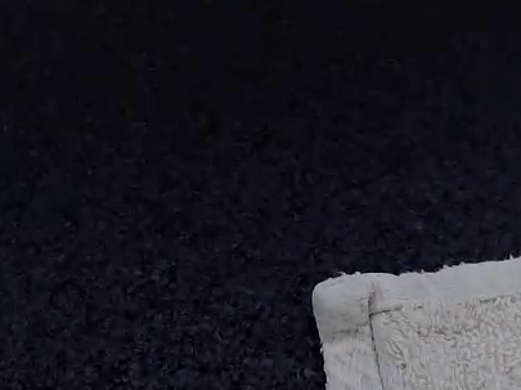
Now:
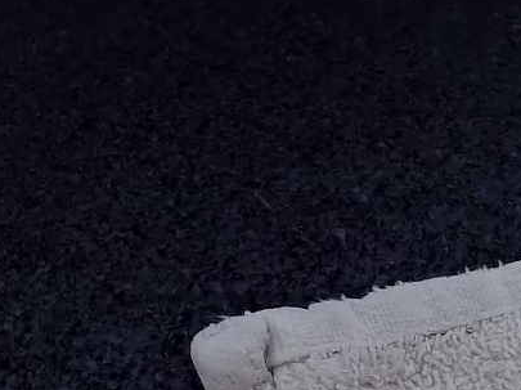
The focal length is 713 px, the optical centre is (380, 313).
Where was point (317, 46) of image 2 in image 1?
[395, 84]
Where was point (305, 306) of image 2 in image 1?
[396, 274]
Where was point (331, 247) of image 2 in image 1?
[412, 235]
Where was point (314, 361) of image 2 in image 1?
[405, 310]
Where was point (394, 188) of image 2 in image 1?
[457, 196]
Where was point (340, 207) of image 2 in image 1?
[418, 207]
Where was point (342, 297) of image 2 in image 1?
[422, 271]
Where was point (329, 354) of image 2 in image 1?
[415, 307]
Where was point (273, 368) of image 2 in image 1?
[372, 315]
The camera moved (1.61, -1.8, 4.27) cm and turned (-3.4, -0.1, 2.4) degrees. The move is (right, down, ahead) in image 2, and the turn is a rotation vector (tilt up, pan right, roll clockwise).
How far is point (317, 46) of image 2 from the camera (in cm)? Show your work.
Match in image 1: (395, 84)
Lens distortion: too large to triangulate
Depth ≈ 15.3 cm
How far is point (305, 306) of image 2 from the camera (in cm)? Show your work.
Match in image 1: (396, 274)
Lens distortion: small
Without the rotation = (396, 274) rotated by (3.4, 0.1, -2.4) degrees = (395, 231)
Disparity in x = 395 - 305 = 90 px
Pixels from centre = 395 - 380 = 15 px
Depth = (focal length · move right - pixels from centre · move ahead) / disparity = (713 · 1.61 - 15 · 4.27) / 90 = (1147.93 - 64.05) / 90 = 1083.88 / 90 = 12.0 cm
